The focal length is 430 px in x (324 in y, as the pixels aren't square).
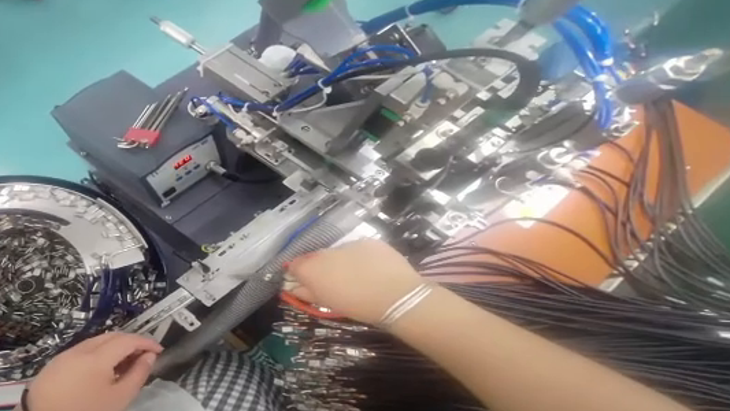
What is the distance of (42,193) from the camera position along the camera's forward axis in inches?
14.27

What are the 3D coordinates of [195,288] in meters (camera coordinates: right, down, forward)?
(-0.165, 0.111, 0.405)

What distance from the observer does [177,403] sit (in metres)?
0.34

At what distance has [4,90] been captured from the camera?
45.45 inches

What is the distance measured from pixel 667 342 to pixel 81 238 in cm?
55.4

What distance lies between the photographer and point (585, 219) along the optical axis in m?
0.59

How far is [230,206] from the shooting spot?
1.924 feet

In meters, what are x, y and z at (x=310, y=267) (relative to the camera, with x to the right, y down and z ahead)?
(-0.041, 0.064, 0.340)

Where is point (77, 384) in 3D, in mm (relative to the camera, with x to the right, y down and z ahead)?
(-194, 169, 249)

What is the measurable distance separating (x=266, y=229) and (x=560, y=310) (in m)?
0.30

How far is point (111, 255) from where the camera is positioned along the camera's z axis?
14.06 inches

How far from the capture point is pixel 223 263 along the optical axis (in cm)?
42.6

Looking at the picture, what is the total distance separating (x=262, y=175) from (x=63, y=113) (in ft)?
0.94

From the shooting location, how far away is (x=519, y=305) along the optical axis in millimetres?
497

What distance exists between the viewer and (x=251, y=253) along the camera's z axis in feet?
1.43
